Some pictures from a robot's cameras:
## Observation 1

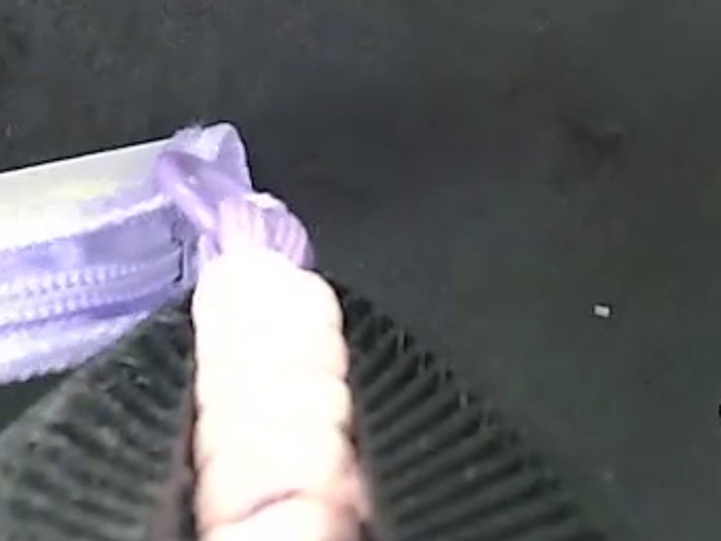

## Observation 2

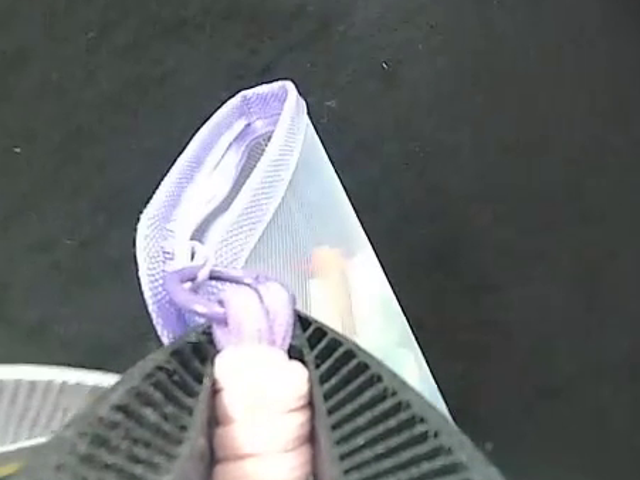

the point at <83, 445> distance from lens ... 9 cm
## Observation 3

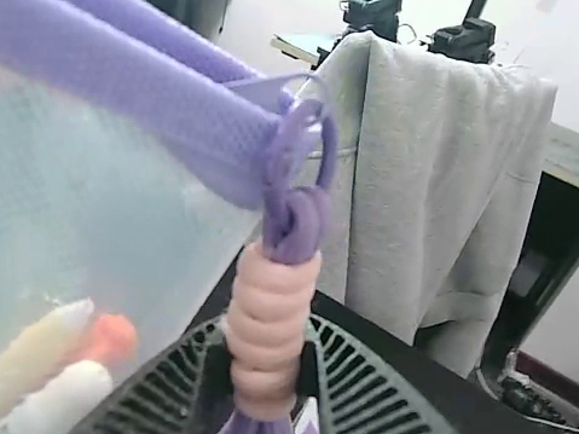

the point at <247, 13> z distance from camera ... 258 cm
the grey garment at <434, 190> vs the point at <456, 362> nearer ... the grey garment at <434, 190>
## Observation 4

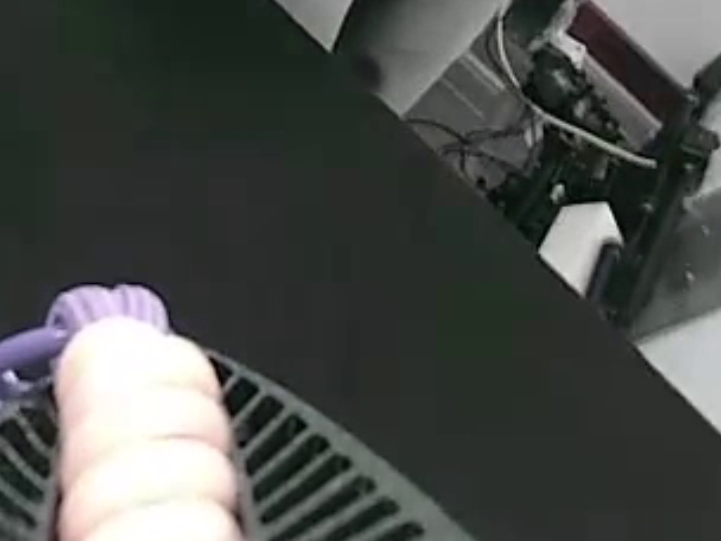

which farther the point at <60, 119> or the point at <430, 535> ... the point at <60, 119>
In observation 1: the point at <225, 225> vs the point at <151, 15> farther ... the point at <151, 15>
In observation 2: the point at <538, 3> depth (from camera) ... 38 cm
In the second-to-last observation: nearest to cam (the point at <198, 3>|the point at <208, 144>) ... the point at <208, 144>
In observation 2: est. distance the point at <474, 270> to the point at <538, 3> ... 17 cm
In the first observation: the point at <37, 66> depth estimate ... 23 cm
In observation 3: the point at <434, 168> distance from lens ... 66 cm
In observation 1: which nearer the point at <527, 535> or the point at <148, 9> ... the point at <527, 535>
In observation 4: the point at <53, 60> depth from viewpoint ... 46 cm
